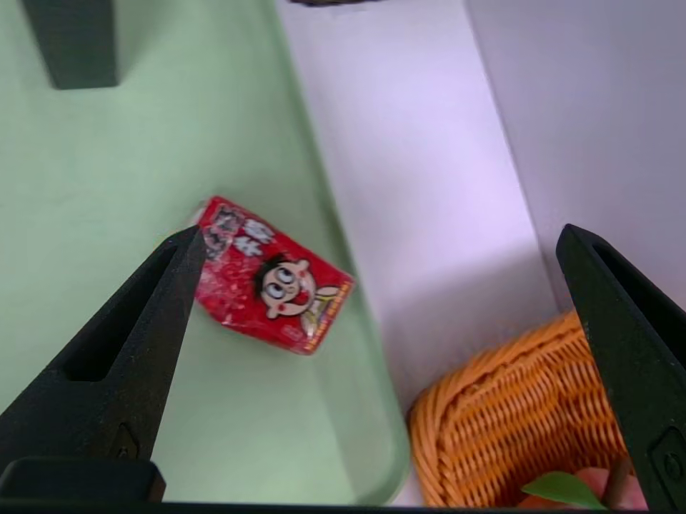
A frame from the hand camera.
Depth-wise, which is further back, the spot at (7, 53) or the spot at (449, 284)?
spot at (449, 284)
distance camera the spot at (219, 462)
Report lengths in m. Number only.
0.247
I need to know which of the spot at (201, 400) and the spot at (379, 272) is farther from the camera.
spot at (379, 272)
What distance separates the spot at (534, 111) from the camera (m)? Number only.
0.335
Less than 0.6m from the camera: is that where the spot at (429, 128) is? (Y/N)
Y
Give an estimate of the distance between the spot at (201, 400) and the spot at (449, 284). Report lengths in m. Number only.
0.178
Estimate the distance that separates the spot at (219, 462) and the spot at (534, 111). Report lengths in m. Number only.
0.310
